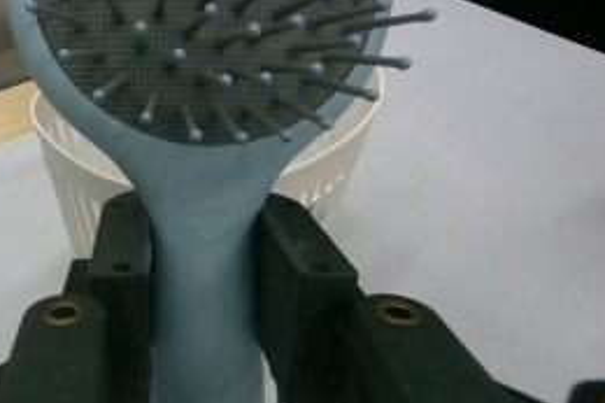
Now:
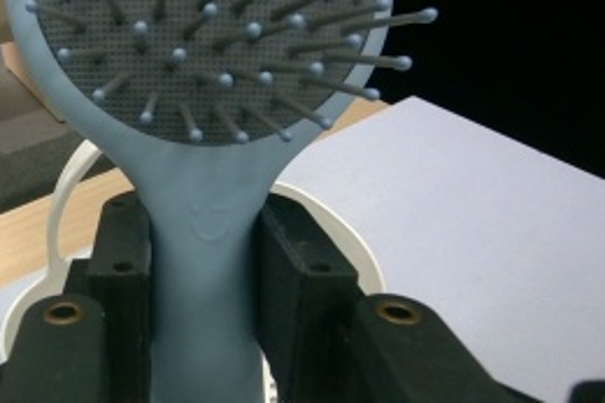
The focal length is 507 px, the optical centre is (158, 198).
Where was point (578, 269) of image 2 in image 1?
[570, 127]
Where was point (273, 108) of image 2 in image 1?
on the gripper
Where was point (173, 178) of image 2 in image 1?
moved
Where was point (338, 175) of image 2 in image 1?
hidden
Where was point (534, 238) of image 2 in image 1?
[531, 102]
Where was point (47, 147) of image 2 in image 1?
hidden
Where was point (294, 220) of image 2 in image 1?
on the gripper
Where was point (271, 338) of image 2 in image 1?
on the gripper
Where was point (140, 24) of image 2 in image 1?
moved
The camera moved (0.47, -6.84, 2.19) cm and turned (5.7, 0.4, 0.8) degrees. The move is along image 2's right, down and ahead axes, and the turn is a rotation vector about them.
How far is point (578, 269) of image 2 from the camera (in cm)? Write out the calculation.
Same point in image 1: (570, 127)
Lens distortion: small
With the camera's turn undone = (570, 127) rotated by (-5.7, -0.4, -0.8) degrees = (560, 173)
Parallax in y = 173 - 269 = -96 px
Pixels from centre = 173 - 198 = -25 px
Depth = (focal length × move down - pixels from centre × move ahead) / parallax = (507 × (-6.84) - (-25) × 2.19) / (-96) = (-3467.88 - (-54.75)) / (-96) = -3413.13 / (-96) = 35.6 cm
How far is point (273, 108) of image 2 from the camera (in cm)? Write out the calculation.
Same point in image 1: it moves with the camera, so can't triangulate
Depth by eye ≈ 8.6 cm
